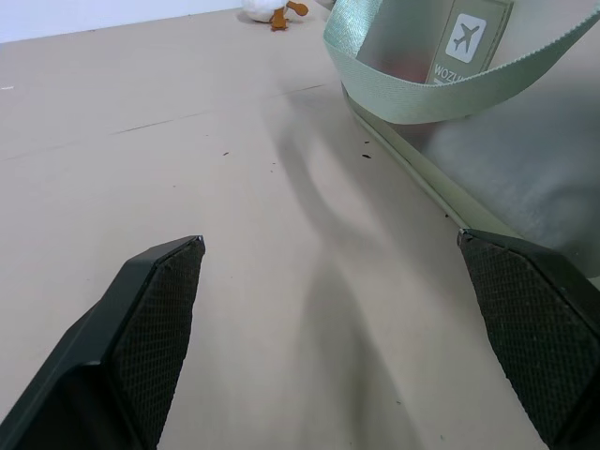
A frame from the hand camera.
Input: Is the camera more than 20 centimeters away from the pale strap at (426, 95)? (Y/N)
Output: N
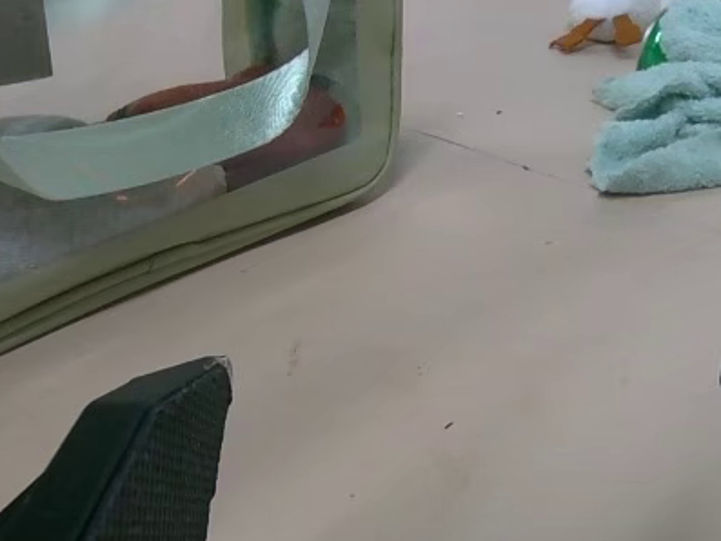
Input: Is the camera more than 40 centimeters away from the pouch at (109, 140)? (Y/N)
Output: N
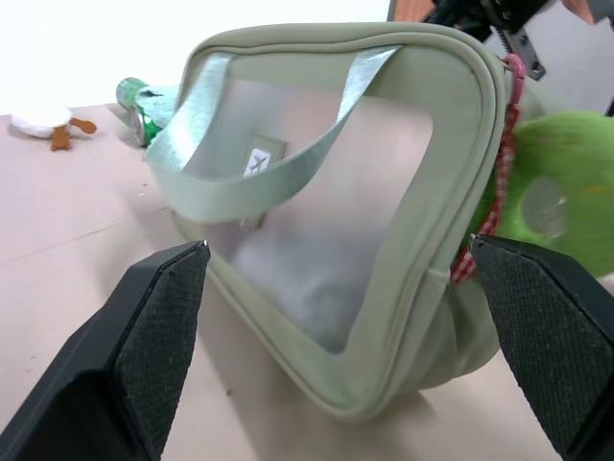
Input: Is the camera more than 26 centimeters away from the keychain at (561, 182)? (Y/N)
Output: N
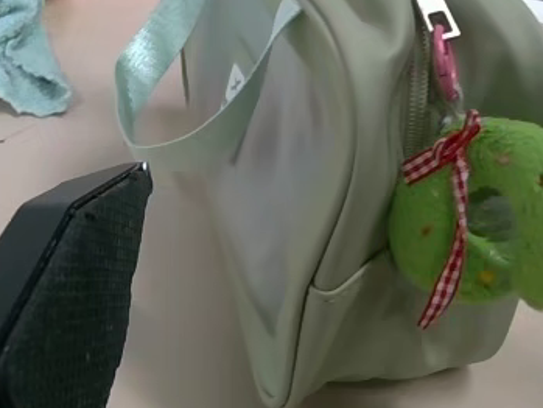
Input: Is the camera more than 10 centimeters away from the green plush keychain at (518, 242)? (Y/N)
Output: Y
